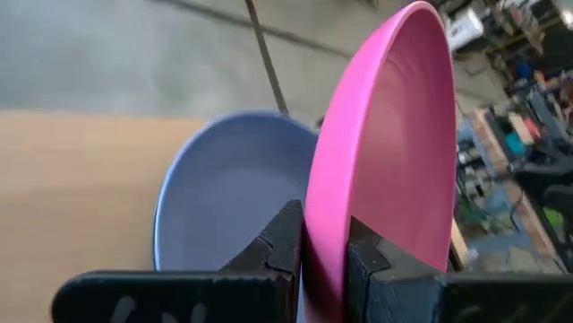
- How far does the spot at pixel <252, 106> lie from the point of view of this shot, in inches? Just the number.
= 69.3
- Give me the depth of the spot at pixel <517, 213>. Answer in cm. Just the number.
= 139.2
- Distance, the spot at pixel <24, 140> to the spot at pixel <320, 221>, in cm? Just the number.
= 17.7
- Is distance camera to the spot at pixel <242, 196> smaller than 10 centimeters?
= no
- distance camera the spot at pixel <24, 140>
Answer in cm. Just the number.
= 15.9
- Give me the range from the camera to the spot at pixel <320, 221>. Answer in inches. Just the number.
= 3.1
